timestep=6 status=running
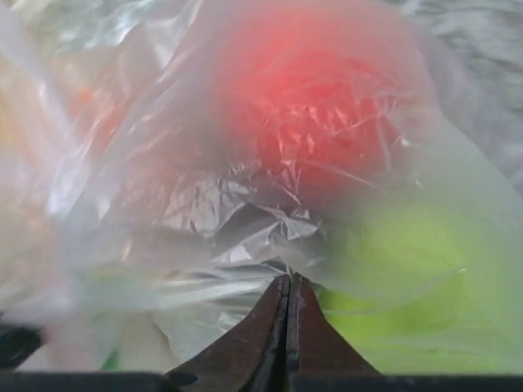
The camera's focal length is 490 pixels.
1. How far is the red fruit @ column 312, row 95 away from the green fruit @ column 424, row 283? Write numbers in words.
ten centimetres
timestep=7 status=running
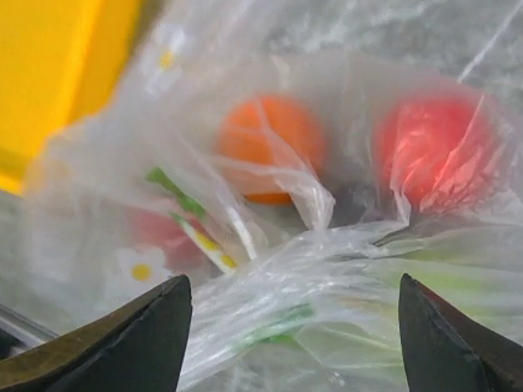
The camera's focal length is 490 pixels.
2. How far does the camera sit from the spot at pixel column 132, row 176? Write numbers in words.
thirty-two centimetres
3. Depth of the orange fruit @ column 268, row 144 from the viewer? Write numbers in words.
thirty-three centimetres
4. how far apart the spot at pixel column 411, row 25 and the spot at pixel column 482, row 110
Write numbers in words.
ten centimetres
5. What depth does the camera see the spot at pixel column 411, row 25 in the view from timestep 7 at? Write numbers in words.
thirty-seven centimetres
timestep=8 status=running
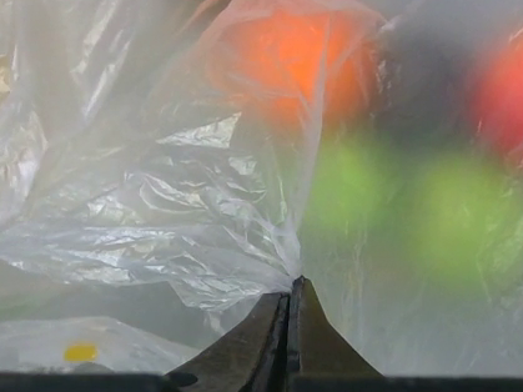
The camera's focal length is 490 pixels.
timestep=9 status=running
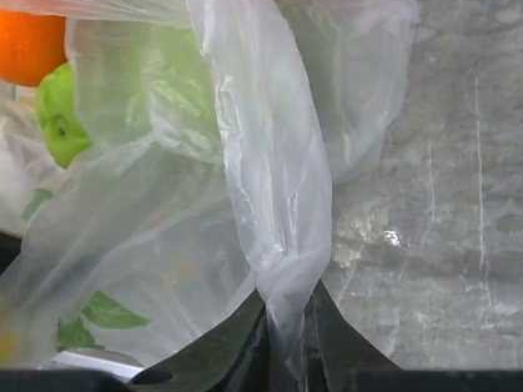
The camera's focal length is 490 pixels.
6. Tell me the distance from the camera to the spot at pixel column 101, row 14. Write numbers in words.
twenty-four centimetres
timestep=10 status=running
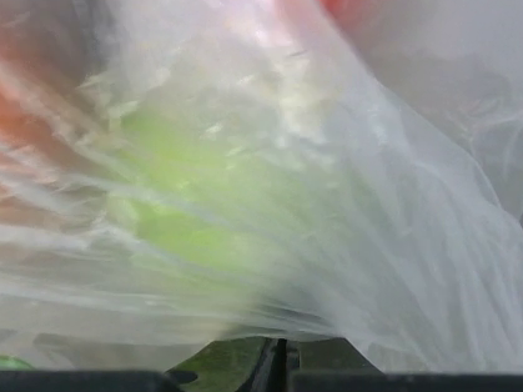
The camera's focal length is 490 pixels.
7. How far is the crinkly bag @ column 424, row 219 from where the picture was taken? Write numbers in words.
eighteen centimetres
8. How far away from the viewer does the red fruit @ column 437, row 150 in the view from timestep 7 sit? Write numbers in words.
thirty-one centimetres
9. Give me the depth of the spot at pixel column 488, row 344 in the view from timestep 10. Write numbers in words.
eighteen centimetres
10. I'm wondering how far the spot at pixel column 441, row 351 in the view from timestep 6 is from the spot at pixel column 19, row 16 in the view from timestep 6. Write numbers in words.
thirty-two centimetres
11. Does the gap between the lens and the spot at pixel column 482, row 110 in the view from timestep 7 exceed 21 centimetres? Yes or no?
yes
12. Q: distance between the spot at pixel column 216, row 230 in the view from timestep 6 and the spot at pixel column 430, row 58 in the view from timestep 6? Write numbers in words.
thirteen centimetres
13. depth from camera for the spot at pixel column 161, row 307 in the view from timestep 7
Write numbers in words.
twelve centimetres
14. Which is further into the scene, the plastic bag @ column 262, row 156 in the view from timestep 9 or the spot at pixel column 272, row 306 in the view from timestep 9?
the plastic bag @ column 262, row 156 in the view from timestep 9
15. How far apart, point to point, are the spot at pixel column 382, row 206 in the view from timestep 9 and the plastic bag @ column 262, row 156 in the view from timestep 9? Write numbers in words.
twelve centimetres
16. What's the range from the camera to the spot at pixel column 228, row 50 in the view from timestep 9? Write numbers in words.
sixteen centimetres
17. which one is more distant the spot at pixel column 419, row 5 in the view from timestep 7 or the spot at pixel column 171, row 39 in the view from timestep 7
the spot at pixel column 171, row 39 in the view from timestep 7
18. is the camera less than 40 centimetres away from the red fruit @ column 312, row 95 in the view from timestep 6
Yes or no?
yes
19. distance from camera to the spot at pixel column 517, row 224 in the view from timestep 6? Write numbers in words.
twenty-one centimetres
